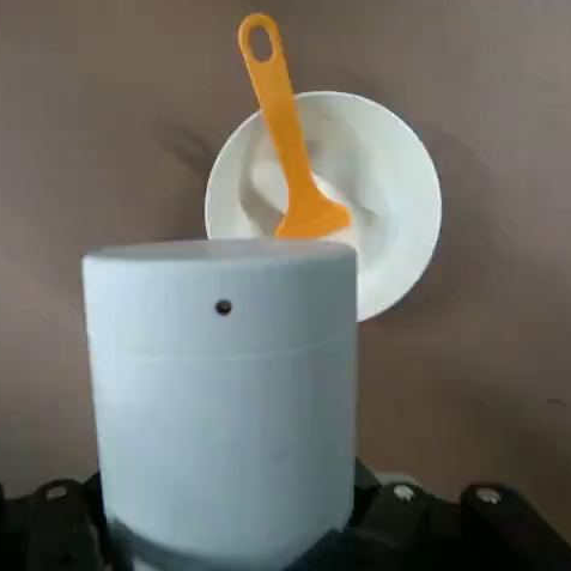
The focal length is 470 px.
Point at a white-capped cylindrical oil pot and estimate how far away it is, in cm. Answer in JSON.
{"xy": [223, 342], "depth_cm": 7.8}
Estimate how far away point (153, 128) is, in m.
0.286
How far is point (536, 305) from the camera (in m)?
0.280
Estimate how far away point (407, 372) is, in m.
0.284
